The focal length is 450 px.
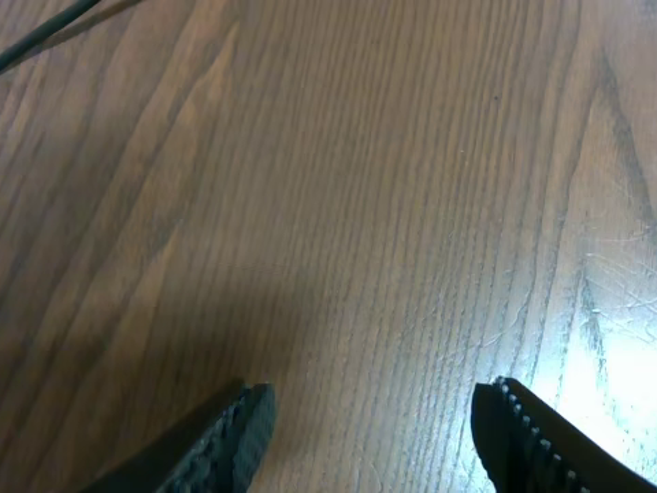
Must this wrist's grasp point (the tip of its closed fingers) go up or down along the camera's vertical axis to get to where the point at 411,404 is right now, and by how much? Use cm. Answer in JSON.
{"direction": "down", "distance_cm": 3.1}

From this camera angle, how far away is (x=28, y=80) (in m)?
0.214

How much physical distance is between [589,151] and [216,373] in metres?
0.195

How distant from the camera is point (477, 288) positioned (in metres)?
0.188

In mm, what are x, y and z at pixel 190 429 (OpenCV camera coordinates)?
(-21, 29, 72)

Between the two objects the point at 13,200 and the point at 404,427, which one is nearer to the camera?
the point at 404,427

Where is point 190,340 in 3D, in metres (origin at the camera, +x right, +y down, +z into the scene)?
(-0.055, 0.038, 0.187)

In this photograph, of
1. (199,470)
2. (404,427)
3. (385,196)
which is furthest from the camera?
(385,196)

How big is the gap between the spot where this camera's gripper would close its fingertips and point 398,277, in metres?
0.100

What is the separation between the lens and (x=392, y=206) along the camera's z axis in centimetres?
19.7

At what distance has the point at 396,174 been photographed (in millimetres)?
200

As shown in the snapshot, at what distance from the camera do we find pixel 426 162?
20.0 cm

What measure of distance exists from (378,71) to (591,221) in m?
0.122

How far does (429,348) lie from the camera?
183 mm

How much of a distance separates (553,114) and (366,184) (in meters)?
0.098

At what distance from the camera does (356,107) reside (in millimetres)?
207

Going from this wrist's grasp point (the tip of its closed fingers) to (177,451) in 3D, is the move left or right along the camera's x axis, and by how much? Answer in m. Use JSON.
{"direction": "left", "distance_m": 0.030}

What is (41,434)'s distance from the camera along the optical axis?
18.2 centimetres

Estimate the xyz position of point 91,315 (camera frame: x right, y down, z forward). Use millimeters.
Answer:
(-96, 28, 191)

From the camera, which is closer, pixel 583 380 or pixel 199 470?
pixel 199 470

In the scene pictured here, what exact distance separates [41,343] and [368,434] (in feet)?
0.447

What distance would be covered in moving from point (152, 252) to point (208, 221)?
0.026 meters

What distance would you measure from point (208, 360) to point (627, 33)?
256mm

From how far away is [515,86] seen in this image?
8.16 inches

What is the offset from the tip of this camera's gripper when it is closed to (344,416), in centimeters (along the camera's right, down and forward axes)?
(-0.2, 3.5, 8.4)

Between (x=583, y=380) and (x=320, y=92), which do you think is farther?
(x=320, y=92)

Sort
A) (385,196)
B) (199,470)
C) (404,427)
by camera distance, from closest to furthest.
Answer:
(199,470) < (404,427) < (385,196)
